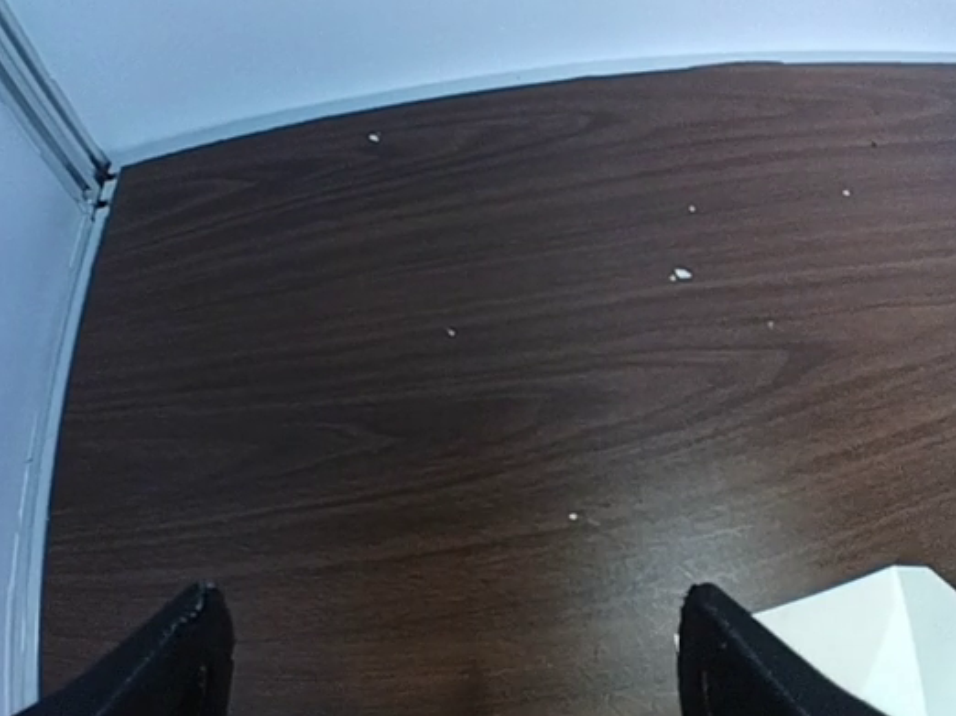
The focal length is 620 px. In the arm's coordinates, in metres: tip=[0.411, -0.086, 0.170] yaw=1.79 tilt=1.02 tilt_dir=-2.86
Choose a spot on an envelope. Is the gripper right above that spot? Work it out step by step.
Envelope: pixel (890, 634)
Where the gripper would land: (497, 650)
Error right in the image: about 0.178 m
Error up in the image: about -0.018 m, ignoring height (the point only appears above the landing spot because of the viewpoint)
Image right, in the arm's axes = (cos(yaw), sin(yaw)) = (cos(1.79), sin(1.79)) = (-0.217, 0.976)
Image up, in the arm's axes = (-sin(yaw), cos(yaw)) = (-0.976, -0.217)
Move = error right * image right + error up * image up = 0.178 * (-0.217, 0.976) + (-0.018) * (-0.976, -0.217) = (-0.021, 0.178) m
New position = tip + move = (0.411, -0.086) + (-0.021, 0.178) = (0.390, 0.092) m
Length of the move = sqrt((-0.021)^2 + 0.178^2) = 0.179 m
Lined up (within 0.02 m)? 0.179 >= 0.02, so no
